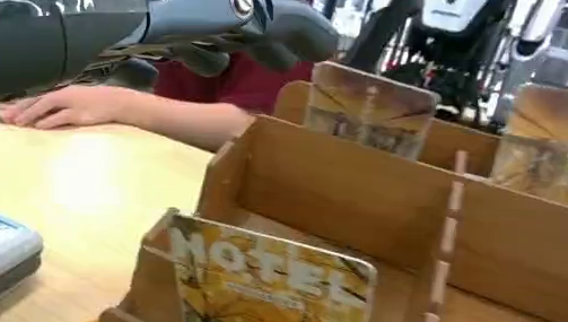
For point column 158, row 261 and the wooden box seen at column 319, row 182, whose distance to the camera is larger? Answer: The wooden box seen at column 319, row 182.
